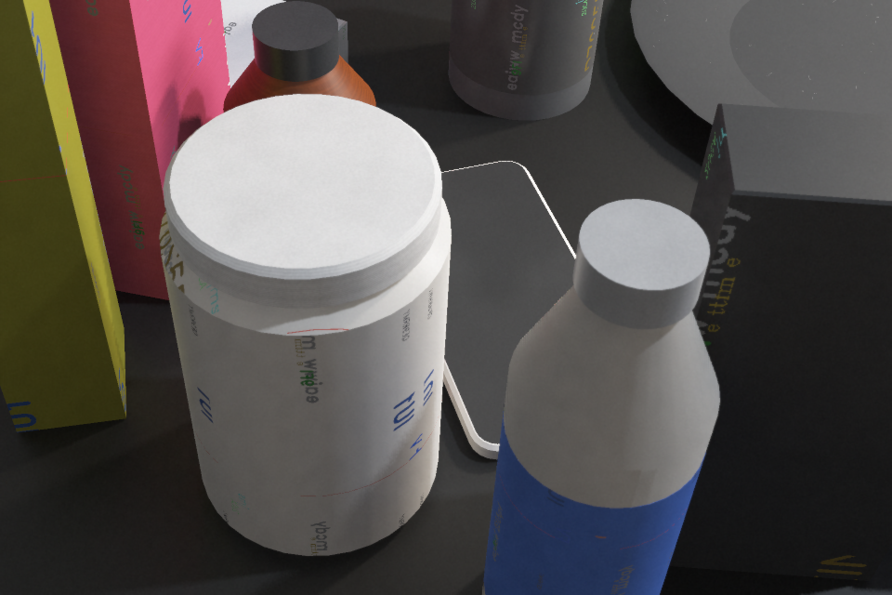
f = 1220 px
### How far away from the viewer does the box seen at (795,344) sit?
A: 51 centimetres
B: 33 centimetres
B

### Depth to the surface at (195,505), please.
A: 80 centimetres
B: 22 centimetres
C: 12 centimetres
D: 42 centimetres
D

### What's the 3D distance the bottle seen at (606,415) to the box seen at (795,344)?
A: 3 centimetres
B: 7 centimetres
B

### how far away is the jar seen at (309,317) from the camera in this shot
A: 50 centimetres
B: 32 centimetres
B

